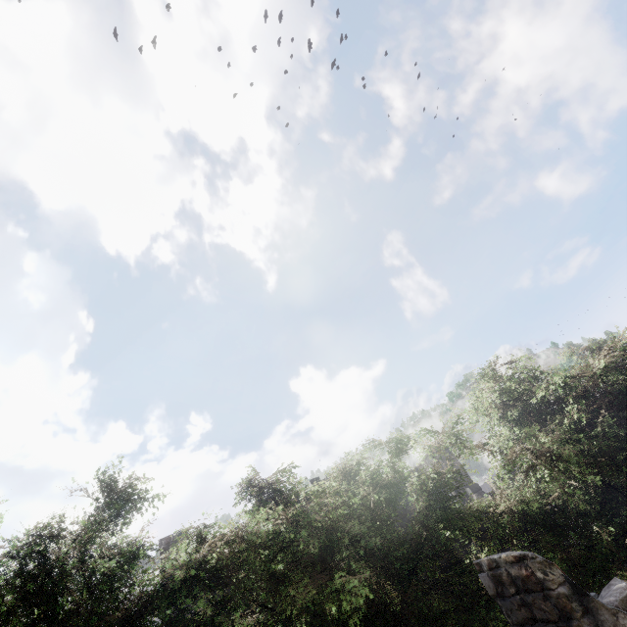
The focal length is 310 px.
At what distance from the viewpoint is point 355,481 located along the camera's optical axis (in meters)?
12.7

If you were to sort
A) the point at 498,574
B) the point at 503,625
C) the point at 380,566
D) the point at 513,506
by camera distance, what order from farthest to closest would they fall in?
the point at 513,506 → the point at 503,625 → the point at 380,566 → the point at 498,574

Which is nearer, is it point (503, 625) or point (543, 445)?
point (503, 625)

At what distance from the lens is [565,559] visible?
998cm

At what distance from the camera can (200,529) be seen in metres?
9.18

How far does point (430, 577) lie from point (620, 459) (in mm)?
7444

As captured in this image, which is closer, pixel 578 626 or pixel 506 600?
pixel 578 626

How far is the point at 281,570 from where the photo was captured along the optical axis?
7277mm

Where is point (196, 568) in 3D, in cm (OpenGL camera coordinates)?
(-264, -576, -707)

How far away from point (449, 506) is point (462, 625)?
134 inches

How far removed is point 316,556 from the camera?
278 inches

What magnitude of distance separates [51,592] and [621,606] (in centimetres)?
952

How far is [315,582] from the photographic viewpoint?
21.5ft

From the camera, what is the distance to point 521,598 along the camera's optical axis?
16.1 ft

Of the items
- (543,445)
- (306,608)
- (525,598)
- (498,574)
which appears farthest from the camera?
(543,445)

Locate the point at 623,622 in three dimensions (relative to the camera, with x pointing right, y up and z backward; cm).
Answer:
(415, -414, -420)

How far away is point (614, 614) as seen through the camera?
4258 millimetres

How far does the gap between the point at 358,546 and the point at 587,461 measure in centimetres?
967

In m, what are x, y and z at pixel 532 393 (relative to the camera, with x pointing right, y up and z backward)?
(9.27, -3.38, -13.27)

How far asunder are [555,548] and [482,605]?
3869 mm

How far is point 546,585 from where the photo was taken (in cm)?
459

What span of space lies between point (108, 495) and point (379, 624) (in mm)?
6955

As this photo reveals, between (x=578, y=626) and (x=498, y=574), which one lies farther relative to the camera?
(x=498, y=574)
